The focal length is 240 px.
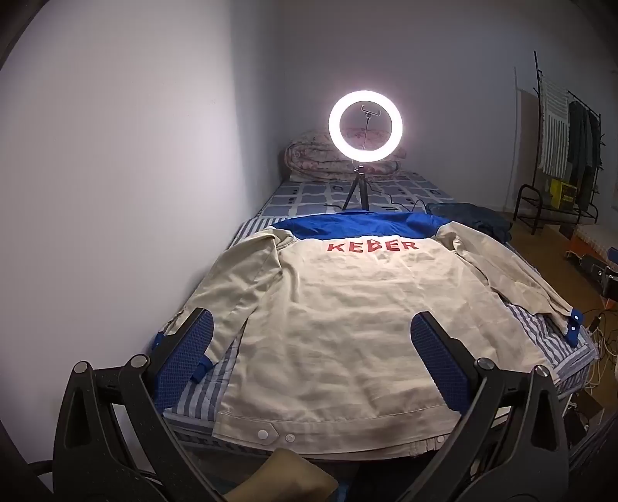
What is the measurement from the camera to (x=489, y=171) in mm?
1853

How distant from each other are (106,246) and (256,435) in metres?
0.351

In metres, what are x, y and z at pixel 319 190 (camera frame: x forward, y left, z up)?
(1.263, -0.056, 0.300)

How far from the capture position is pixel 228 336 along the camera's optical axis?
40.3cm

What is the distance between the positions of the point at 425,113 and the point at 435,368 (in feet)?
6.967

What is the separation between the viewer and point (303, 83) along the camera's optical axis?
146.6cm

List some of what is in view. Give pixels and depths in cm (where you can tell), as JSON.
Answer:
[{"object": "bed", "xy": [201, 394], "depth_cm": 29.0}, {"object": "blue yoke", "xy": [348, 226], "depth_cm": 77.0}, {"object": "waistband", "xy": [270, 435], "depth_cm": 23.8}, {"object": "ring light", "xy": [365, 121]}, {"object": "cream jacket", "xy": [348, 309], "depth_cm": 45.2}]

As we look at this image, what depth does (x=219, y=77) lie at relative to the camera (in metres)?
0.555

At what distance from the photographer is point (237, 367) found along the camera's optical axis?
13.14 inches

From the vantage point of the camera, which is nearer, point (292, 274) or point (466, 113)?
point (292, 274)

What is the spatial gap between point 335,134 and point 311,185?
0.590 metres

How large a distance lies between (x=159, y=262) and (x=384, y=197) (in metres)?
1.062

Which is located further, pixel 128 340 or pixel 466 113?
pixel 466 113

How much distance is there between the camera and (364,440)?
0.733 ft

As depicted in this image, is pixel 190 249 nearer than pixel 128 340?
No

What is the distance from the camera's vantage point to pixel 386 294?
1.569ft

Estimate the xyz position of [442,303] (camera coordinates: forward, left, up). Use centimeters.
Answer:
(44.0, -28.6, -12.3)

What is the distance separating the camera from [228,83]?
62.6 cm
